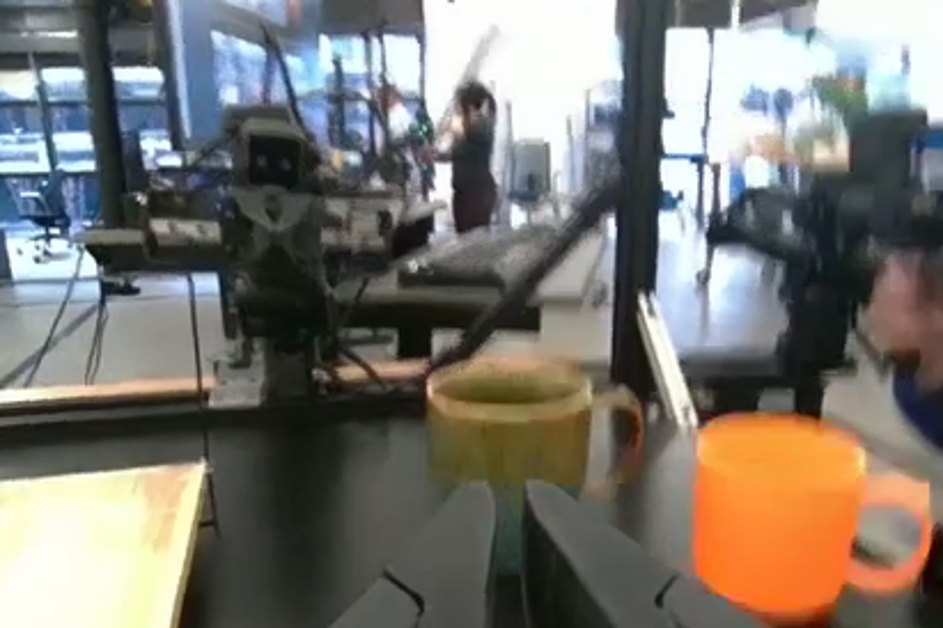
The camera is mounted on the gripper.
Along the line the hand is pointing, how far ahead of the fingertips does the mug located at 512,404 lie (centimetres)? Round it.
33 centimetres
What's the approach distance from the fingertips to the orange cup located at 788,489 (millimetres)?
240 millimetres
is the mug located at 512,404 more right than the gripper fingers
yes
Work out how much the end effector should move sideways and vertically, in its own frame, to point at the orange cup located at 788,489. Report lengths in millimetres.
right: 166 millimetres and down: 121 millimetres
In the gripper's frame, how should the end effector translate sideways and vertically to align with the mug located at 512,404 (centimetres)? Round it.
right: 3 centimetres and down: 11 centimetres
